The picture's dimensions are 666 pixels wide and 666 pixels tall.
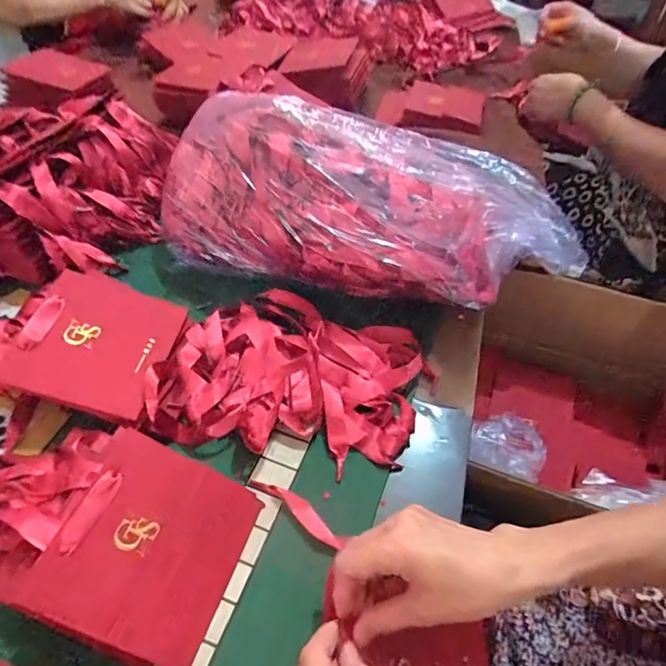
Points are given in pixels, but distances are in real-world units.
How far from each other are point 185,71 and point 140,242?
621 mm

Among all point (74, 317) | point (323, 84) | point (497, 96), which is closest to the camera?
point (74, 317)

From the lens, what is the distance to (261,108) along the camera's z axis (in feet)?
1.683

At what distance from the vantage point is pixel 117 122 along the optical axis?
0.652 meters

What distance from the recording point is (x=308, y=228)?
0.495 m

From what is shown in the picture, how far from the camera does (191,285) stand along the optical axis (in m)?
0.589

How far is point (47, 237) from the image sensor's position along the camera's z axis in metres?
0.557

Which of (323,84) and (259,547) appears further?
(323,84)

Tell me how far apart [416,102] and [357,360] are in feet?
2.287

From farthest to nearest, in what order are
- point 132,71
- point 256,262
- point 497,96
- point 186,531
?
1. point 132,71
2. point 497,96
3. point 256,262
4. point 186,531

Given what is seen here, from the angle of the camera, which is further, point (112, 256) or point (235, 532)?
point (112, 256)

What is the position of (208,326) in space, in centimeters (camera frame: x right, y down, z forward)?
(-14.1, -0.7, 52.9)

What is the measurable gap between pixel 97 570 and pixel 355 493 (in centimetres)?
22.2

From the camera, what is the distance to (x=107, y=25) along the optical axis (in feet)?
3.670

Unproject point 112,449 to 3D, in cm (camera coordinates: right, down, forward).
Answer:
(-19.0, 10.0, 40.4)

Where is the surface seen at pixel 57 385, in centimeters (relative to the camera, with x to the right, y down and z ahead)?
(-26.3, 5.0, 44.9)

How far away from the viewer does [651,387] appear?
0.823 m

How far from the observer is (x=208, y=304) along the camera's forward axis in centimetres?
59.2

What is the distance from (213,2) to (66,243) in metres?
0.983

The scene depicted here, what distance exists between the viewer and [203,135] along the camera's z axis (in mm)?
546

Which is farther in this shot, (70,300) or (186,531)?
(70,300)

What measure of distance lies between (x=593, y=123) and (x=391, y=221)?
62.3 cm
